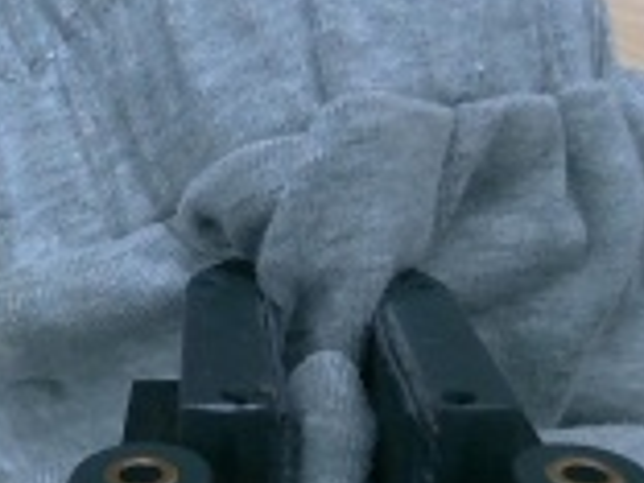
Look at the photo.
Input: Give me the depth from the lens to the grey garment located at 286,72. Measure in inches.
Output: 3.7 in
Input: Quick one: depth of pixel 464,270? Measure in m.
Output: 0.105 m
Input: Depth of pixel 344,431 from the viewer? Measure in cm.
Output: 8.8 cm
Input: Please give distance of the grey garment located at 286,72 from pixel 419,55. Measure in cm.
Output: 1.5 cm
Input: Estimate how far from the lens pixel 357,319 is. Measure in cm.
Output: 9.6 cm
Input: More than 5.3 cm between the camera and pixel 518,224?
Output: yes
